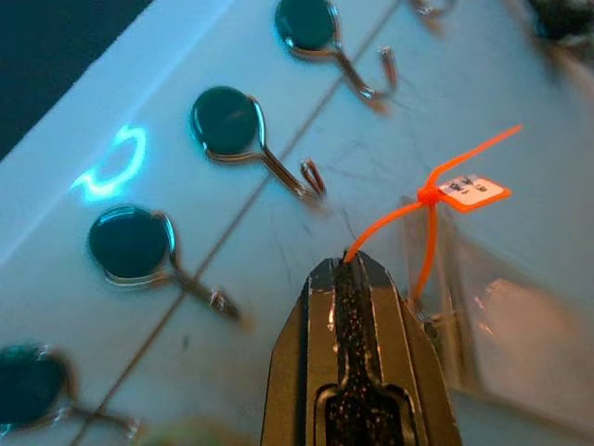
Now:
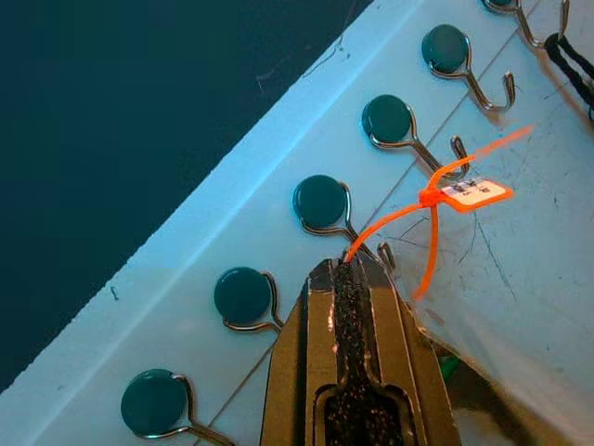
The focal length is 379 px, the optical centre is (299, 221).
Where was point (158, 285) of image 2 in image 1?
[10, 236]
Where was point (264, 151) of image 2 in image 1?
[150, 59]
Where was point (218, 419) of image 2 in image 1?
[112, 399]
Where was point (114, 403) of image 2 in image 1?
out of view
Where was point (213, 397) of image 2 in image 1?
[100, 372]
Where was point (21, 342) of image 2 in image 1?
out of view
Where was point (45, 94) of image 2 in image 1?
out of view
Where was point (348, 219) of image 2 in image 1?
[264, 143]
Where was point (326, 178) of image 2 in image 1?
[232, 92]
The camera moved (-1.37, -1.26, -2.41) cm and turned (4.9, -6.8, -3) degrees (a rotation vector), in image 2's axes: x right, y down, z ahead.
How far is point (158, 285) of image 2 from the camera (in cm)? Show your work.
In image 1: (10, 236)
Lens distortion: small
Corrected for the turn = (10, 236) rotated by (-4.9, 6.8, 3) degrees = (73, 253)
Disparity in x = 73 - 158 = -85 px
Pixels from centre = 73 - 299 = -226 px
Depth = (focal length * move right - pixels from centre * move ahead) / disparity = (379 * (-1.37) - (-226) * (-2.41)) / (-85) = (-519.23 - 544.66) / (-85) = -1063.89 / (-85) = 12.5 cm
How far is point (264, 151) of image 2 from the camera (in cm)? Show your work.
In image 1: (150, 59)
Lens distortion: small
Corrected for the turn = (150, 59) rotated by (-4.9, 6.8, 3) degrees = (211, 95)
Disparity in y = 95 - 151 = -56 px
Pixels from centre = 95 - 221 = -126 px
Depth = (focal length * move down - pixels from centre * move ahead) / disparity = (379 * (-1.26) - (-126) * (-2.41)) / (-56) = (-477.54 - 303.66) / (-56) = -781.2 / (-56) = 14.0 cm
